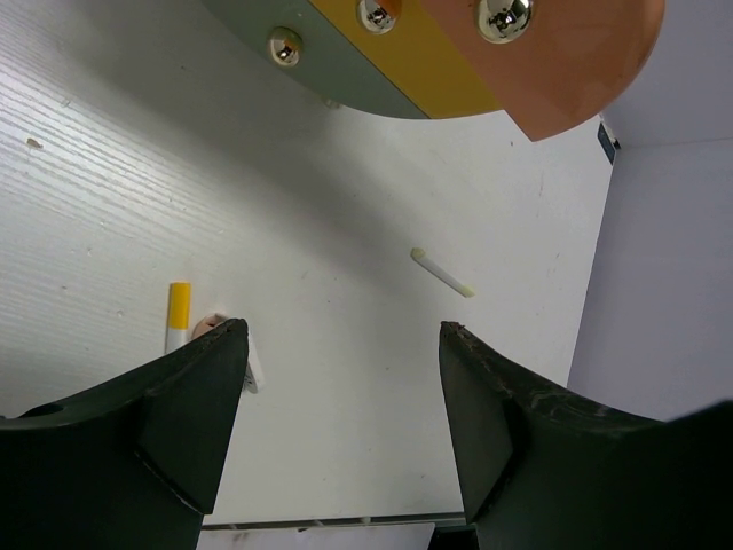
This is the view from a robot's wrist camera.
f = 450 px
Let me know the depth of pixel (x=143, y=457).
=> approx. 79 mm
Are the camera and pixel (x=530, y=170) separated by more than 980 mm? Yes or no?
=> no
distance from camera to pixel (x=325, y=73)?
=> approx. 300 mm
What's the distance from my viewpoint to pixel (x=212, y=455)?
=> approx. 115 mm
From pixel (x=94, y=521), how far is pixel (x=143, y=457)?
=> approx. 12 mm
distance camera pixel (x=94, y=521)
=> approx. 69 mm
